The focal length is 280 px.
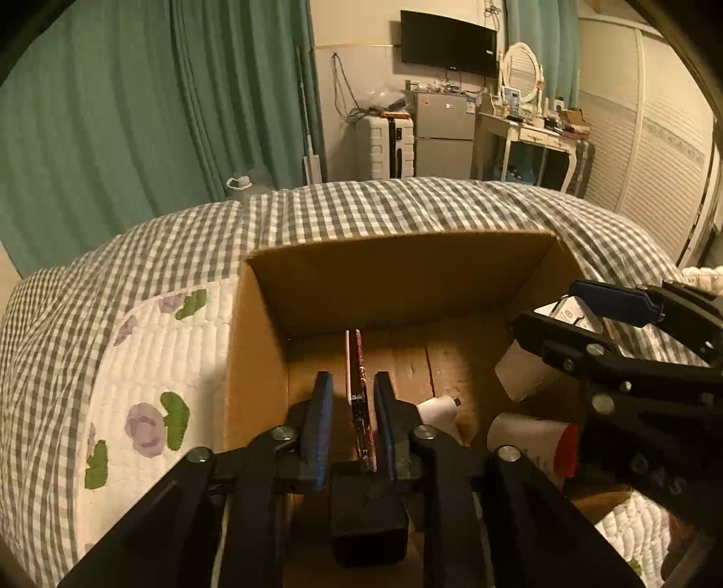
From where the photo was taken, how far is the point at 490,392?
209 millimetres

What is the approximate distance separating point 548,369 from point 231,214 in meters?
0.426

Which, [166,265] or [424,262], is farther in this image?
[166,265]

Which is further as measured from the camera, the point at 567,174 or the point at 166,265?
the point at 567,174

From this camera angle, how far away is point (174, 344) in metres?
0.235

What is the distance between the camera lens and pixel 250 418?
128 millimetres

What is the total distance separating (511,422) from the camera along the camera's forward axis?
167 millimetres

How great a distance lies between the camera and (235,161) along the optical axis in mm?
1729

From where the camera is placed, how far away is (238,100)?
1.406 m

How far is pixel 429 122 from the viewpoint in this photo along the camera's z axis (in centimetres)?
132.8

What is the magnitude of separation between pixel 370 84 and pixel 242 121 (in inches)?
36.42

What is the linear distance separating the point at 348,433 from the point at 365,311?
9.5 cm

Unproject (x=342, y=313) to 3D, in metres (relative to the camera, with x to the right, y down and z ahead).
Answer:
(-0.006, 0.003, 0.215)

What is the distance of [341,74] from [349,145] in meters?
0.550

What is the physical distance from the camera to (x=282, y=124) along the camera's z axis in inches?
63.72

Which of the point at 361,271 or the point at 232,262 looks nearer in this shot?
the point at 361,271

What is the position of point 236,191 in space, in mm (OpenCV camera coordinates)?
(-595, -615, 1266)

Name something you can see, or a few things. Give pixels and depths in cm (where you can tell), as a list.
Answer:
- white charger (524,371): 12.5 cm
- red cap (566,452): 11.4 cm
- open cardboard box (398,272): 18.1 cm
- thin red-patterned phone (360,398)
- white floral quilt (149,362): 21.6 cm
